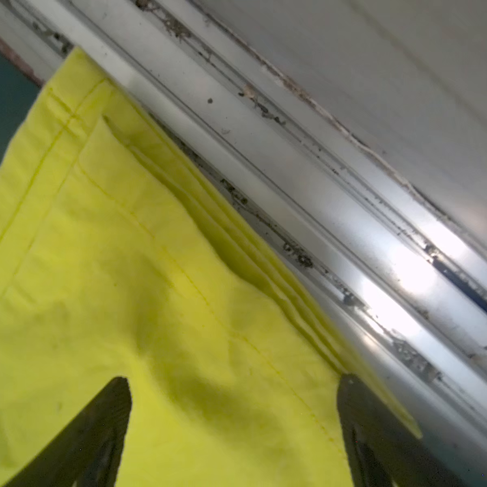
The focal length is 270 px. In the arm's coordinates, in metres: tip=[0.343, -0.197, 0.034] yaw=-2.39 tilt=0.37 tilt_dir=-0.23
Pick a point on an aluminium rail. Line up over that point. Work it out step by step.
Aluminium rail: at (338, 211)
Where the gripper would land: (237, 360)
Offset right in the image: about 0.038 m
Offset up in the image: about 0.059 m
Image right, in the arm's axes = (cos(yaw), sin(yaw)) = (cos(-2.39), sin(-2.39)) = (-0.731, -0.683)
Image up, in the arm's axes = (-sin(yaw), cos(yaw)) = (0.683, -0.731)
Move = offset right * image right + offset up * image up = 0.038 * (-0.731, -0.683) + 0.059 * (0.683, -0.731) = (0.013, -0.069) m
Target = tip + move = (0.343, -0.197) + (0.013, -0.069) = (0.356, -0.266) m
Length of the move = sqrt(0.013^2 + (-0.069)^2) = 0.070 m
Lined up to begin with (within 0.02 m)? 0.070 >= 0.02, so no
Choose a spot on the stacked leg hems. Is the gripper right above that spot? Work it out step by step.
Stacked leg hems: at (84, 295)
Where the gripper would land: (237, 360)
Offset right in the image: about -0.067 m
Offset up in the image: about 0.024 m
Image right, in the arm's axes = (cos(yaw), sin(yaw)) = (cos(-2.39), sin(-2.39)) = (-0.731, -0.683)
Image up, in the arm's axes = (-sin(yaw), cos(yaw)) = (0.683, -0.731)
Move = offset right * image right + offset up * image up = -0.067 * (-0.731, -0.683) + 0.024 * (0.683, -0.731) = (0.065, 0.028) m
Target = tip + move = (0.343, -0.197) + (0.065, 0.028) = (0.408, -0.169) m
Length of the move = sqrt(0.065^2 + 0.028^2) = 0.071 m
Lined up (within 0.02 m)? 0.071 >= 0.02, so no
